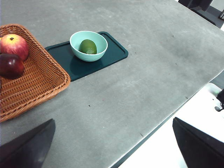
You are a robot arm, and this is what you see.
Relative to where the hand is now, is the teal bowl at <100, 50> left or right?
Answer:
Left.
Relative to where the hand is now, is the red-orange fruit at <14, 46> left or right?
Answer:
Left.
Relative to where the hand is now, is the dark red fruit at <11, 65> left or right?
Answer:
Left.
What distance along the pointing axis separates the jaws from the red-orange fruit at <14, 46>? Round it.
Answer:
About 32 centimetres.
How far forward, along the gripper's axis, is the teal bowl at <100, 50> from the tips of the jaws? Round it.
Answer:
About 44 centimetres.
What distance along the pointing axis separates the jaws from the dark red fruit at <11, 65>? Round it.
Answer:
About 28 centimetres.
